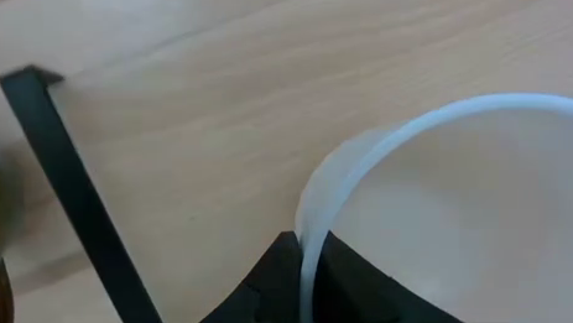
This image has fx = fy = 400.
Does point <139, 236> appear deeper in the image than point <26, 262>?
(1) No
(2) Yes
1
Does point <245, 40> appear deeper in the image than point <572, 219>?
(1) No
(2) Yes
2
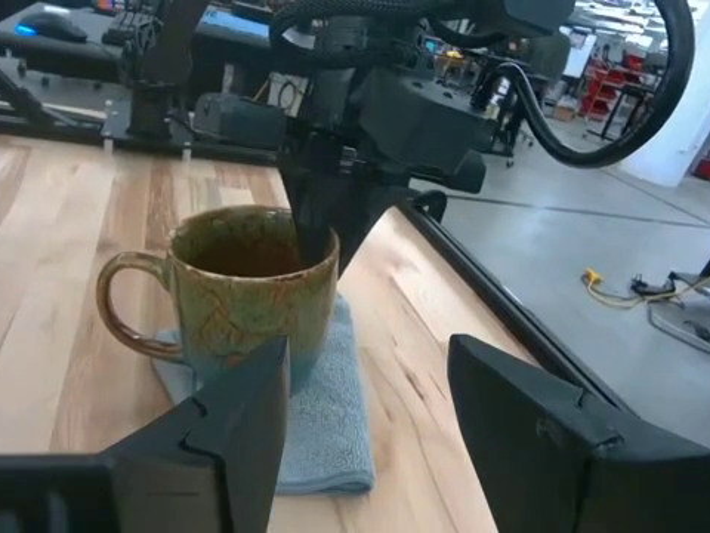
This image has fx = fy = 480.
Does point <605, 224> appear deeper in the image than point <3, 71>?
(1) Yes
(2) No
1
Does point <296, 341> appear deeper in the image than point <351, 290>?
(1) No
(2) Yes
1
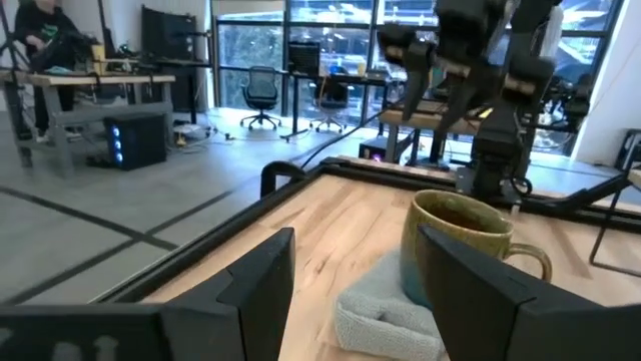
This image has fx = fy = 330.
Does point <283, 27> appear deeper in the image than point <460, 258>?
(1) Yes
(2) No
1
Does point <367, 104> appear deeper in the image than point <299, 258>?
(1) Yes
(2) No
1
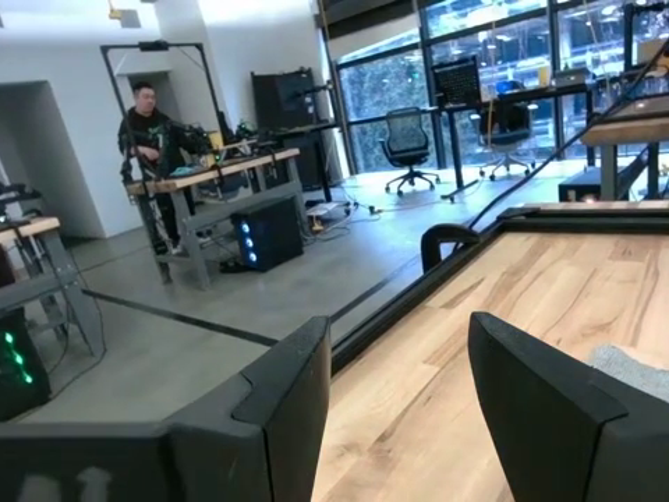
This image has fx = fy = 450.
Does point <234, 162> appear deeper in the image than point <312, 140>?
(1) No
(2) Yes
1
Does point <71, 225> appear deeper in the image than point <126, 74>?
(1) Yes
(2) No
1
